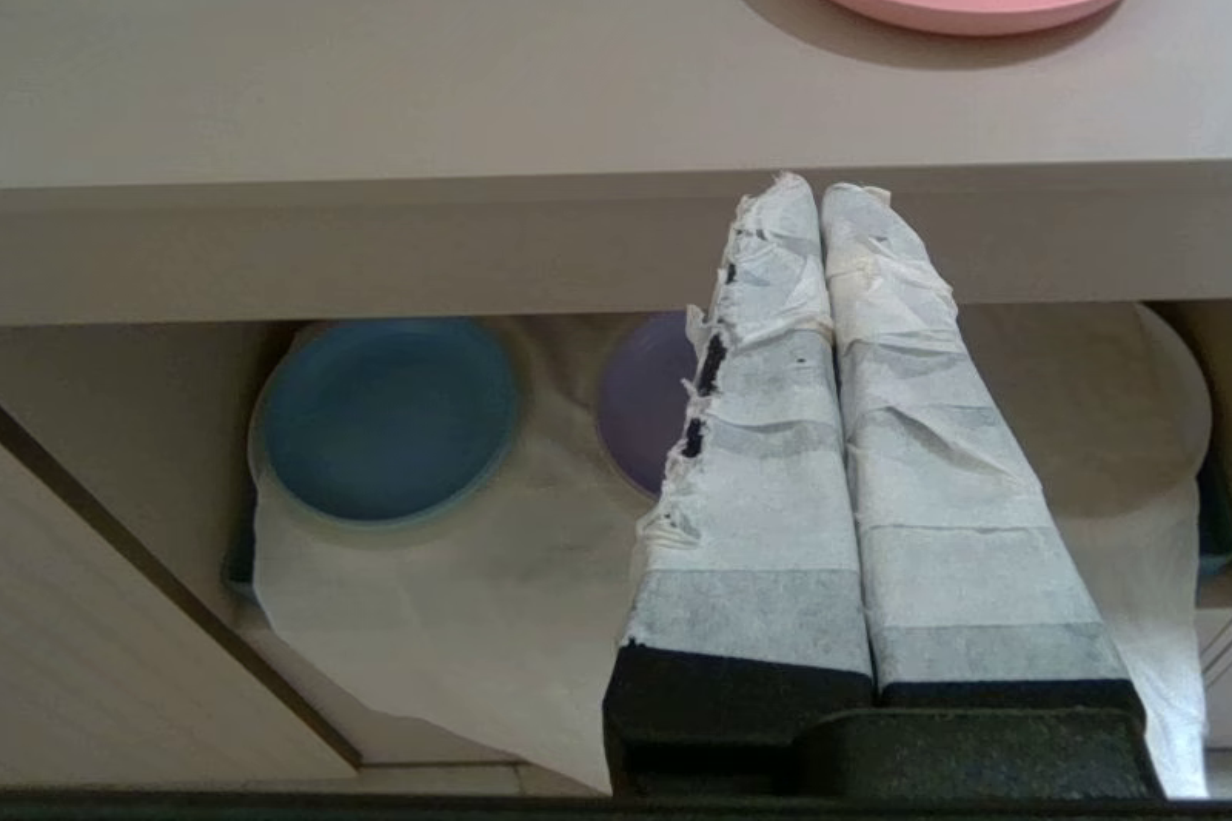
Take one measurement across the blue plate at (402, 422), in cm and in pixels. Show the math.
Actual size: about 20.0 cm
Endpoints: (261, 422), (516, 422)
Size in pixels = 516 - 261 = 255 px
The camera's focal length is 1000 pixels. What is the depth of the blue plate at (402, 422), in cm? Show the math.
Depth = focal length * actual size / size in pixels = 1000 * 20.0 / 255 = 78.4 cm
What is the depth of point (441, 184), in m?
0.400
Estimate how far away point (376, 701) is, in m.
0.757
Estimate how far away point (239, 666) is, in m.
0.783
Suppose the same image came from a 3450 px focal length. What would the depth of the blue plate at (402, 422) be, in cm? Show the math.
Depth = focal length * actual size / size in pixels = 3450 * 20.0 / 255 = 270.6 cm
